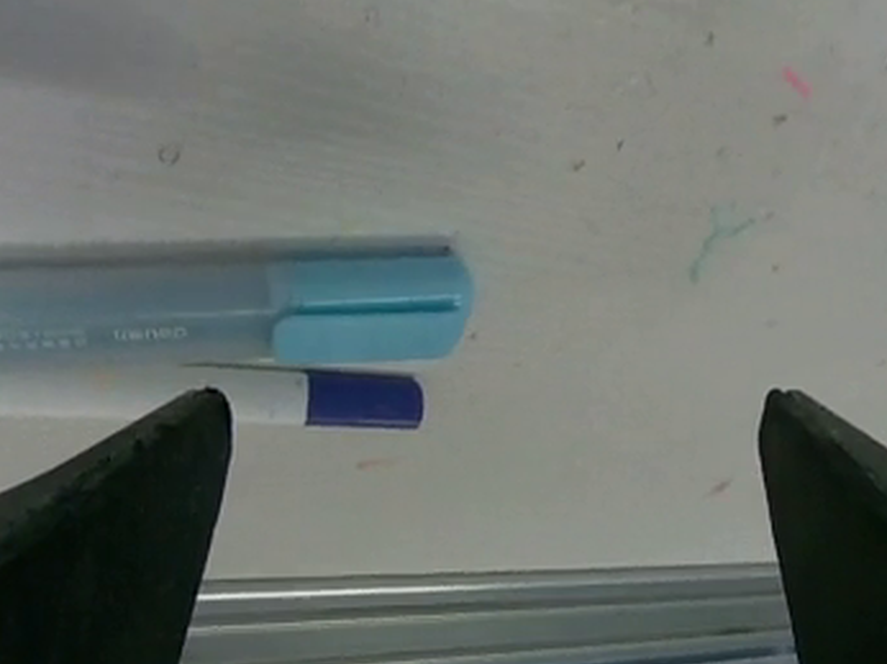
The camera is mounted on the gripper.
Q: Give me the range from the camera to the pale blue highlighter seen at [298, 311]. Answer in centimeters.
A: I'd estimate 20.9 centimeters.
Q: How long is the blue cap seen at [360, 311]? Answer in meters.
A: Approximately 0.041 meters.
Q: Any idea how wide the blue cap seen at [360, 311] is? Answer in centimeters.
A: roughly 2.3 centimeters
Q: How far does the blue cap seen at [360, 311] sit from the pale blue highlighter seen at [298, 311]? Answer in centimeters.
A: Roughly 1.3 centimeters in a straight line.
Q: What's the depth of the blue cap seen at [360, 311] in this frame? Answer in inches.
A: 8.4 inches or so.
